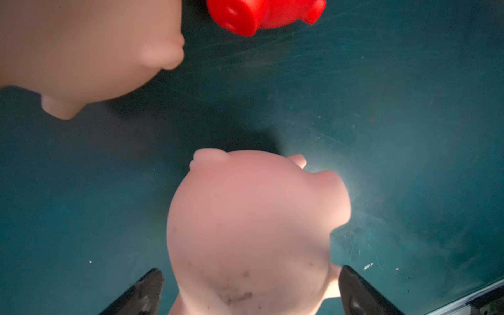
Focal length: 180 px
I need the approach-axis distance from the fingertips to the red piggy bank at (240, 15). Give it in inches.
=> 2.1 in.
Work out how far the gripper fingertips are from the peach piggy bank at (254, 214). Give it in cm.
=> 3.1 cm.
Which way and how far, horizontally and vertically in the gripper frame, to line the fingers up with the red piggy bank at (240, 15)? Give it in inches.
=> Left: 0.2 in; up: 4.4 in.
